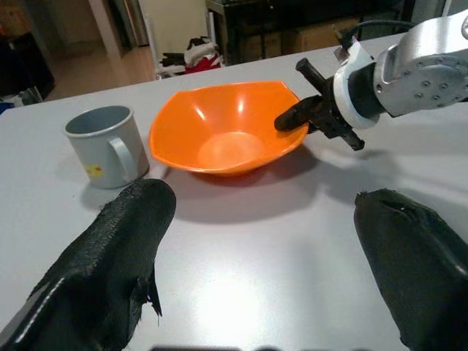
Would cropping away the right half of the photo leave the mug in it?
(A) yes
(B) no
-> A
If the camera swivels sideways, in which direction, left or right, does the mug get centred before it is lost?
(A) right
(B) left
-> B
